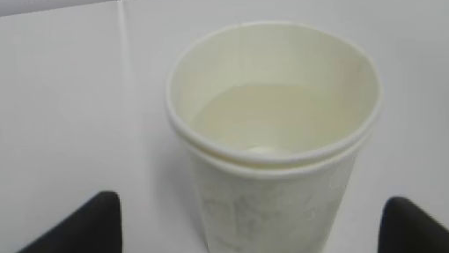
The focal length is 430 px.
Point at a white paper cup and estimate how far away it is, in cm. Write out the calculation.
Pixel: (273, 101)
Edges: (209, 251), (302, 25)
Size in the image = sqrt((302 - 209)^2 + (251 - 25)^2) = 244 px
Actual size: about 9.6 cm
Distance = focal length * actual size / size in the image = 430 * 9.6 / 244 = 16.9 cm
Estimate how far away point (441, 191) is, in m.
0.207
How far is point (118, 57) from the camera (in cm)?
30.0
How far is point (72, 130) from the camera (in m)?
0.242
